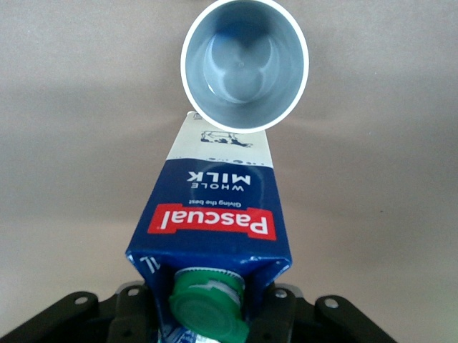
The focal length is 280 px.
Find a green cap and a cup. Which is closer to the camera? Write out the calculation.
Green cap: pixel (205, 300), depth ≈ 10.3 cm
Cup: pixel (245, 53), depth ≈ 25.8 cm
Compare the depths: 10.3 < 25.8
Closer to the camera: green cap
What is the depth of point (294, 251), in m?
0.349
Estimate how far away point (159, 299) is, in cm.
11.6
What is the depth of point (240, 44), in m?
0.254
